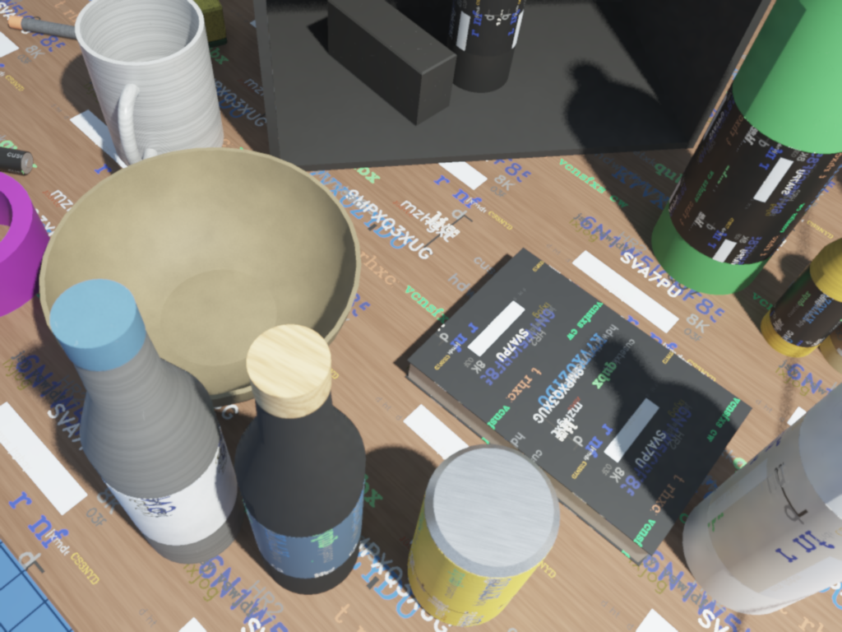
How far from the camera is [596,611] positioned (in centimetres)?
46.5

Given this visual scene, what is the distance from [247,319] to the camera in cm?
54.9

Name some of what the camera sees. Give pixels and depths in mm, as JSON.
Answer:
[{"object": "book", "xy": [580, 400], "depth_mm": 513}]

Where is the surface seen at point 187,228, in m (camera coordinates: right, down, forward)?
(-0.172, -0.064, 0.568)

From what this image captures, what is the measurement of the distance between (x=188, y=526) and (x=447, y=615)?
5.95 inches

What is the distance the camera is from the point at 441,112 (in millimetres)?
674

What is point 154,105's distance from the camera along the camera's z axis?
556 mm

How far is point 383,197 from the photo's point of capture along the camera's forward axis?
2.053 ft

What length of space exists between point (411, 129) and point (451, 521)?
392 mm

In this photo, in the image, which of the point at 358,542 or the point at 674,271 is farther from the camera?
the point at 674,271

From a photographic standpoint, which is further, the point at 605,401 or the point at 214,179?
the point at 214,179

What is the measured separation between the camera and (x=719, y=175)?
52.0 centimetres

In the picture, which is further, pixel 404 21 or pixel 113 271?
pixel 404 21

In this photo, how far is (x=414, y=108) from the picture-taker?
649 mm

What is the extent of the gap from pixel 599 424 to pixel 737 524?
108mm

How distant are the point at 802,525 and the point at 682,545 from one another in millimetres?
128

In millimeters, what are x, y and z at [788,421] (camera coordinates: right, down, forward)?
(260, 75, 547)

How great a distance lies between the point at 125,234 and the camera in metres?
0.544
